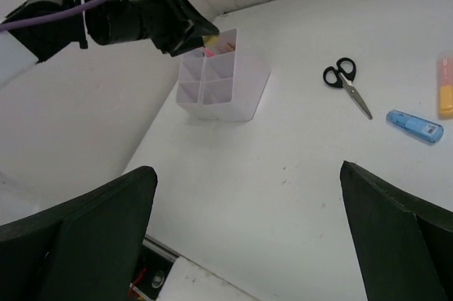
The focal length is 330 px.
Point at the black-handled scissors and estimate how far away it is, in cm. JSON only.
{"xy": [343, 77], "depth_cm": 59.4}
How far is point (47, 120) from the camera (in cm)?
77.8
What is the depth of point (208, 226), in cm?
60.0
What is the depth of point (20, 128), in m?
0.74
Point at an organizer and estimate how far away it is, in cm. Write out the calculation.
Location: (219, 86)
Edge pixels: (220, 118), (227, 31)
Apparent span = √((227 - 220)² + (118 - 31)²) = 87 px
Physical span ≈ 18.8 cm
Depth = focal length · physical span / apparent span = 330 · 18.8 / 87 = 71.3 cm
